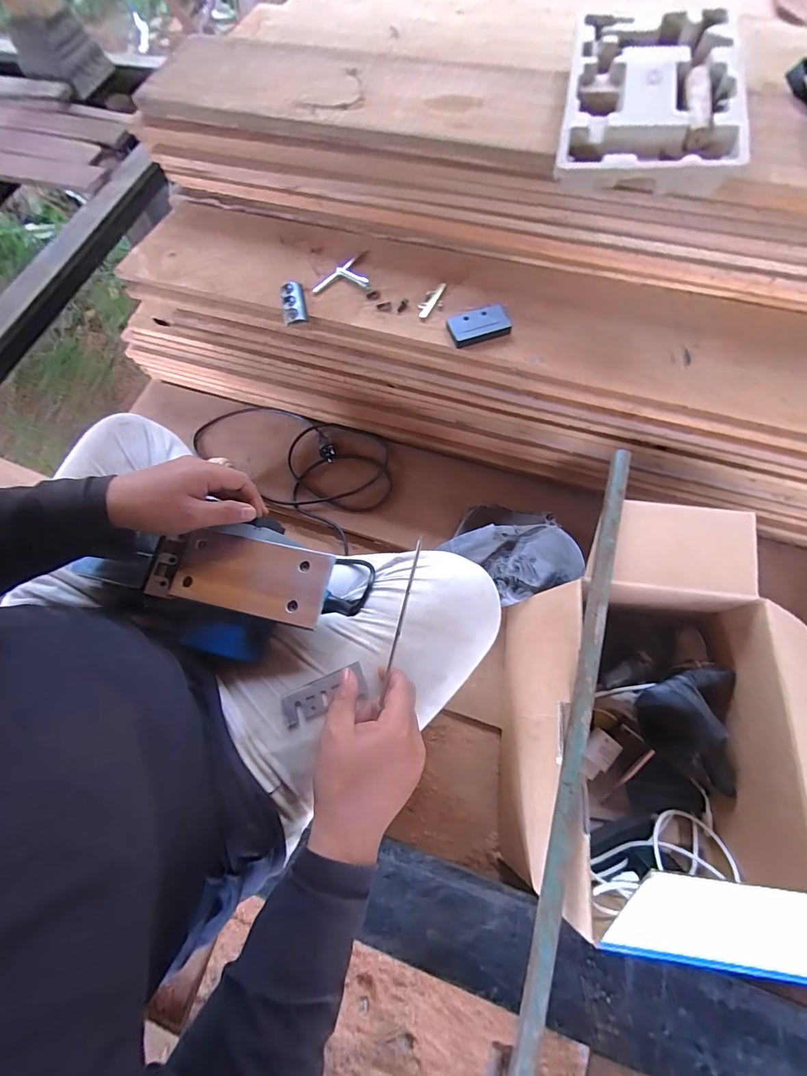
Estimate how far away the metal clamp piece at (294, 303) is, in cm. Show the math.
Edge pixels: (290, 281), (297, 324)
Physical span ≈ 6.4 cm
Span in the image = sqrt((297 - 290)^2 + (324 - 281)^2) = 44 px
Focal length ≈ 410 px
Depth = focal length * physical span / span in the image = 410 * 6.4 / 44 = 59.6 cm
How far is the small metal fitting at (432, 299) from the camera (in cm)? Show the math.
Edge pixels: (445, 283), (418, 318)
Physical span ≈ 6.4 cm
Span in the image = sqrt((445 - 418)^2 + (318 - 283)^2) = 44 px
Depth = focal length * physical span / span in the image = 410 * 6.4 / 44 = 59.6 cm
